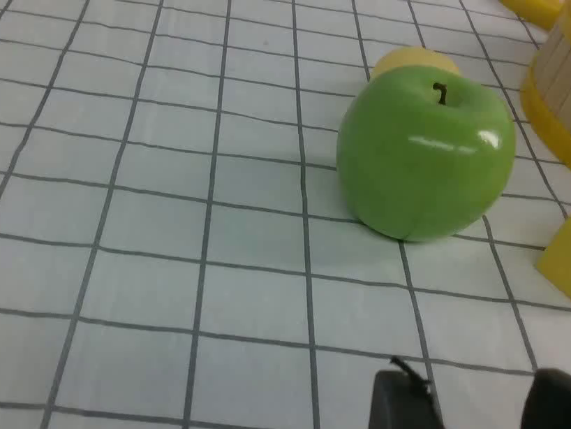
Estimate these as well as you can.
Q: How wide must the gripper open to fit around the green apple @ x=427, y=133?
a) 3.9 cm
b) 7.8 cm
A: b
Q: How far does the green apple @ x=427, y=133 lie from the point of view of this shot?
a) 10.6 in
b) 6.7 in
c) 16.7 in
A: a
